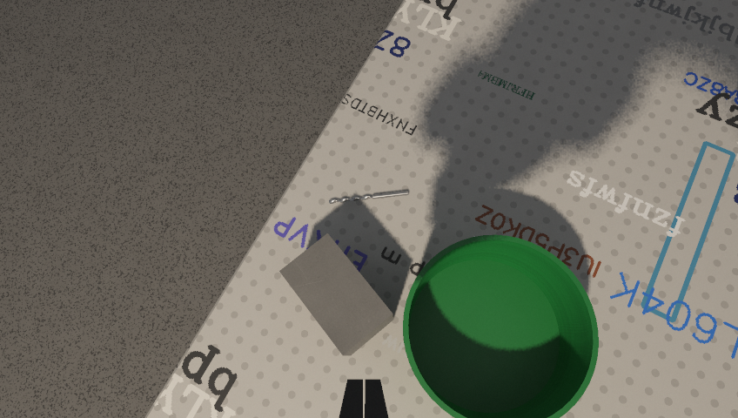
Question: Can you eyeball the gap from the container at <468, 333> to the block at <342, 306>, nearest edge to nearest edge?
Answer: 6 mm

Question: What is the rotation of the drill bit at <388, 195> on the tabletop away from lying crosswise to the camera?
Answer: 6 degrees

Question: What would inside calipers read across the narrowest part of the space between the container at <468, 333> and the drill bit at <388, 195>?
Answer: 53 mm

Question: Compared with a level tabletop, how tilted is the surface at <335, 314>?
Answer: 0 degrees

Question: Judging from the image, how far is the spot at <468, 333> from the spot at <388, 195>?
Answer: 103 mm

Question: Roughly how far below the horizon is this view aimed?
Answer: 72 degrees

